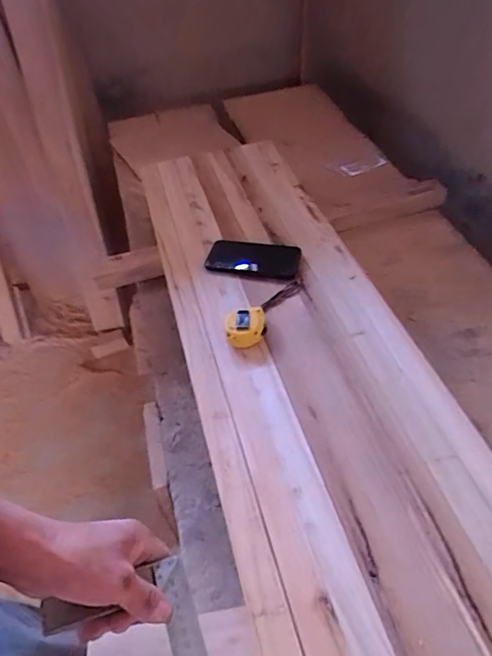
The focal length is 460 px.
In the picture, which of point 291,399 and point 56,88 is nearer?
point 291,399

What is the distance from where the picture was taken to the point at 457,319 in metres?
0.79

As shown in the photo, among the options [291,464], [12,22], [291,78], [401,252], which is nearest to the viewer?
[291,464]

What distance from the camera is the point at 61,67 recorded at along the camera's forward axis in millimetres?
1414

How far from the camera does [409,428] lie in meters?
0.55

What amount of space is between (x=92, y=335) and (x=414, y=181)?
1307 millimetres

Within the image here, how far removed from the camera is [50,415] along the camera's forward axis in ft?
5.28

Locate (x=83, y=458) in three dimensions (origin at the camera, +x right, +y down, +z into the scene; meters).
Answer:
(-0.539, 0.434, 1.512)

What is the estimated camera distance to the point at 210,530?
58.6cm

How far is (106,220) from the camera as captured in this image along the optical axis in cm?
168.6

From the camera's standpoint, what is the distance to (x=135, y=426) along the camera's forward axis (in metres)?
1.58

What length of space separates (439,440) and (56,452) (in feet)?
4.39

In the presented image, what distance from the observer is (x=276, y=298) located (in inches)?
28.83

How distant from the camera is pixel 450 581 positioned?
0.44 metres

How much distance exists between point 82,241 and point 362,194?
3.639 feet

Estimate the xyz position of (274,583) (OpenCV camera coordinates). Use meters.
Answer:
(0.028, 0.252, 0.451)

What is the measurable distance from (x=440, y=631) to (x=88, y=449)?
1.33 metres

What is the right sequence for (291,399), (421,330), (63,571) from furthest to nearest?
(421,330), (291,399), (63,571)

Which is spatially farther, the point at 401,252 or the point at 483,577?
the point at 401,252

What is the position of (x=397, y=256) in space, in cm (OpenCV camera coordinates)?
(30.5, -14.3, 91.4)

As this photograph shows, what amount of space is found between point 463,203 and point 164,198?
0.72m

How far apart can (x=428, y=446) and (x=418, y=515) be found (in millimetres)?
82

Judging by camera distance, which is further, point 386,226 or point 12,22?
point 12,22
